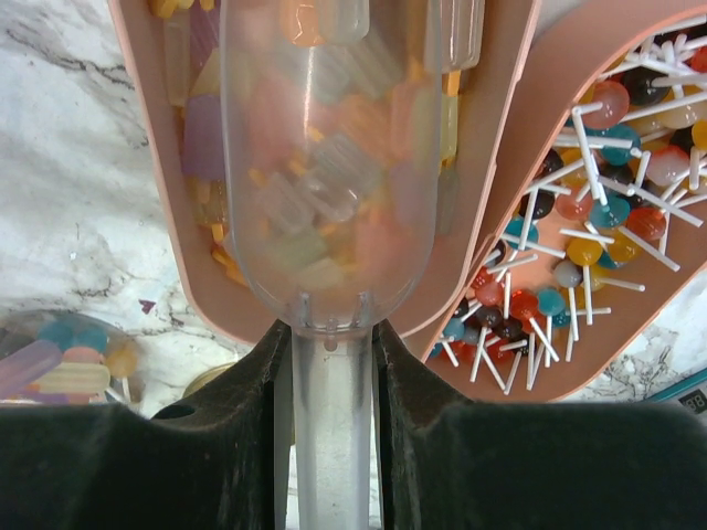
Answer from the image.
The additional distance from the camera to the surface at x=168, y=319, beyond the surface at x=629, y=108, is 6.5cm.
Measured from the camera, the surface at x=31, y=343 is 18.7cm away.
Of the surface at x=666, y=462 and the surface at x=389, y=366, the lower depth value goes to the surface at x=666, y=462.
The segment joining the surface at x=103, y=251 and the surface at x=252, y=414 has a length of 14.9cm.
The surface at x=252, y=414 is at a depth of 7.1cm.
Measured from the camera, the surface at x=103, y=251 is 18.4cm away.
